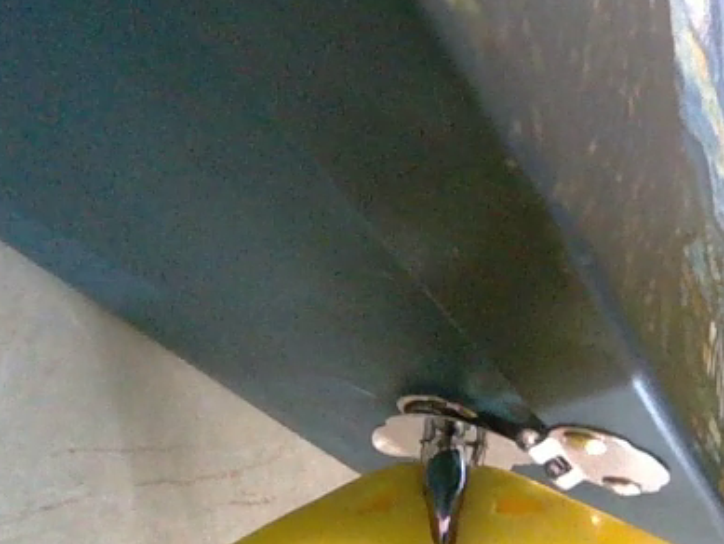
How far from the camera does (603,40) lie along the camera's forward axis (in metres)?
0.062

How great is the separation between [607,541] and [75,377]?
0.070 metres

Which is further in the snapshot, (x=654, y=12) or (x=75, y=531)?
(x=75, y=531)

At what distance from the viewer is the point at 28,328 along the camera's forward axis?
0.096 meters

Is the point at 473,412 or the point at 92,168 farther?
the point at 473,412

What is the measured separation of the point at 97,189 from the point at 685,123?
6.6 centimetres

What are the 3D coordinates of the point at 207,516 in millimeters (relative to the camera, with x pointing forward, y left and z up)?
(119, 24, -38)

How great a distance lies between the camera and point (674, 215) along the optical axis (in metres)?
0.079

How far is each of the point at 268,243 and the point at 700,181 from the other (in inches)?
2.24

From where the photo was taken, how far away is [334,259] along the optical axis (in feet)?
0.223

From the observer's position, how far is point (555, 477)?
94 millimetres

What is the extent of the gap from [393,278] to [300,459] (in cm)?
7.8

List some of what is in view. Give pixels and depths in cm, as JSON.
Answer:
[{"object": "padlock", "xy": [445, 470], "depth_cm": 8.6}, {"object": "silver hasp", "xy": [598, 455], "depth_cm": 8.5}]

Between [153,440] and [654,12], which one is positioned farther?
[153,440]

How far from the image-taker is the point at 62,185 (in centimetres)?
7.3

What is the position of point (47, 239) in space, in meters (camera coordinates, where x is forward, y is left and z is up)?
(0.088, 0.036, 0.004)

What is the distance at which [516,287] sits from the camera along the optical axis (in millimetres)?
61

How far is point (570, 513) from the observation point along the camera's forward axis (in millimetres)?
75
